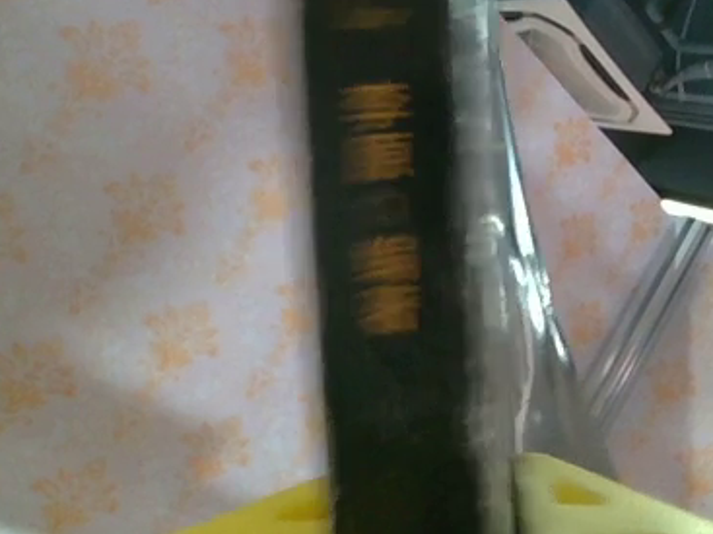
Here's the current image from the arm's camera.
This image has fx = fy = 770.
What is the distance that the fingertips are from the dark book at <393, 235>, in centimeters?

4.6 cm.

